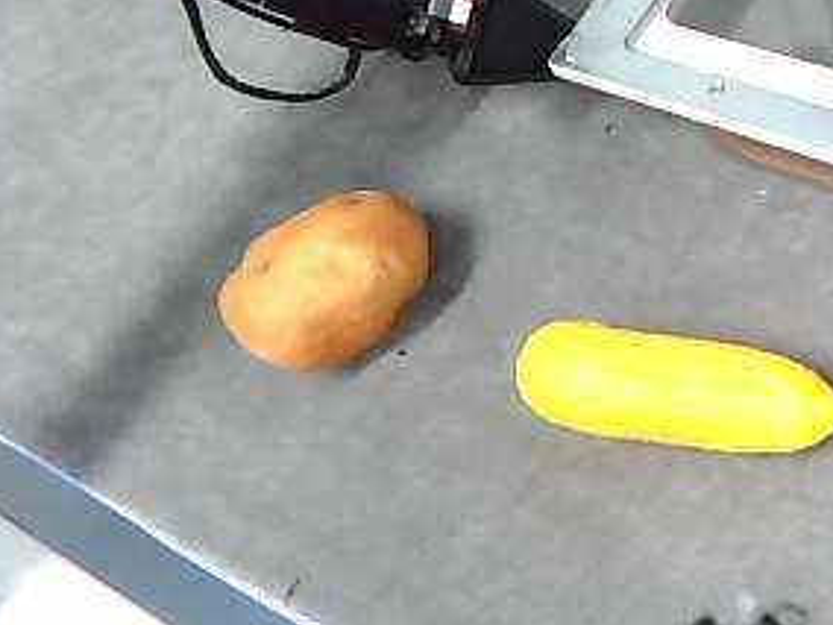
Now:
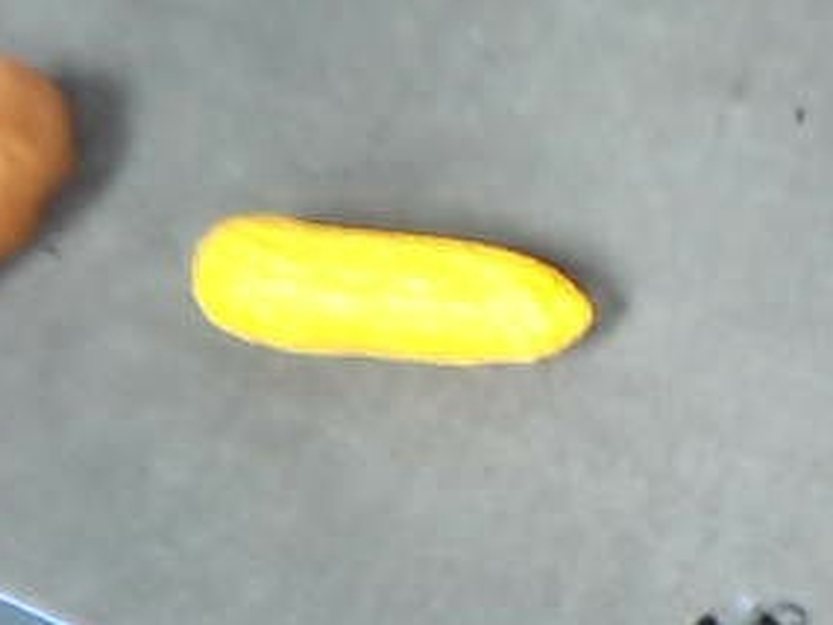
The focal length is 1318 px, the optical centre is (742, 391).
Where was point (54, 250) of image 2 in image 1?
[402, 351]
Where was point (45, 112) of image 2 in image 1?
[413, 238]
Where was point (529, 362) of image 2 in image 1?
[788, 453]
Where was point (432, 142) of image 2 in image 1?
[718, 275]
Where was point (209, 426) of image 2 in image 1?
[510, 497]
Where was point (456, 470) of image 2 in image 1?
[714, 546]
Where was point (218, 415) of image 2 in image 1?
[519, 488]
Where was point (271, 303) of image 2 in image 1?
[579, 388]
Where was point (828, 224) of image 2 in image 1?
out of view
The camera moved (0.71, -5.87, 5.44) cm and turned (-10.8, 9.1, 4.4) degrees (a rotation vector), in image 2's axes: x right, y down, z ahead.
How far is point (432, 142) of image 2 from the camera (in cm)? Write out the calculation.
Match in image 1: (718, 275)
Lens distortion: small
With the camera's turn undone = (718, 275) rotated by (10.8, -9.1, -4.4) degrees = (482, 24)
Shift in y = 24 - 142 = -118 px
Pixels from centre = 24 - 391 = -367 px
Depth = (focal length * move down - pixels from centre * move ahead) / shift = (1318 * (-5.87) - (-367) * 5.44) / (-118) = (-7736.66 - (-1996.48)) / (-118) = -5740.18 / (-118) = 48.6 cm
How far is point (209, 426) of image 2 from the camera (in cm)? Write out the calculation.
Match in image 1: (510, 497)
Lens distortion: small
With the camera's turn undone = (510, 497) rotated by (10.8, -9.1, -4.4) degrees = (285, 273)
Shift in y = 273 - 426 = -153 px
Pixels from centre = 273 - 391 = -118 px
Depth = (focal length * move down - pixels from centre * move ahead) / shift = (1318 * (-5.87) - (-118) * 5.44) / (-153) = (-7736.66 - (-641.92)) / (-153) = -7094.74 / (-153) = 46.4 cm
